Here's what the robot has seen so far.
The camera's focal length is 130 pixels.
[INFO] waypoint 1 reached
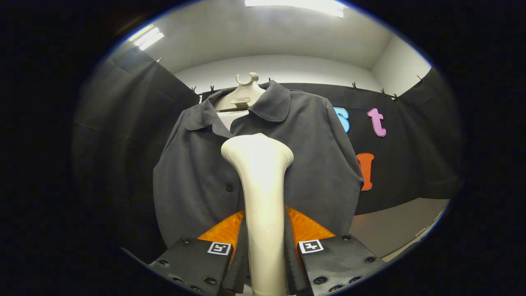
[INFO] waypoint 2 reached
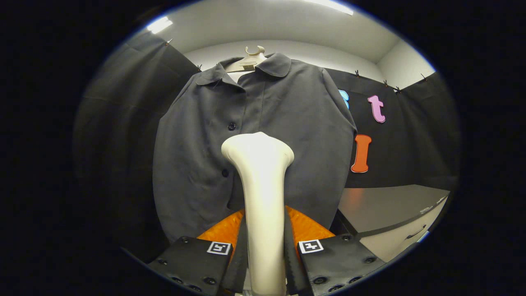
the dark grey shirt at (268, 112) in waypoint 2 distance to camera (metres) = 0.247
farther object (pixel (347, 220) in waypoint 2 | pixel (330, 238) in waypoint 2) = pixel (347, 220) in waypoint 2
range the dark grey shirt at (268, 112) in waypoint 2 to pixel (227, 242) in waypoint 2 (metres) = 0.239
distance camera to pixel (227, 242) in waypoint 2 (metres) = 0.073
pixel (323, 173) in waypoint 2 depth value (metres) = 0.212
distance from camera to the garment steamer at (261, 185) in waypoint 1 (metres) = 0.125
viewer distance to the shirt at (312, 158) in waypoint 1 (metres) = 0.227
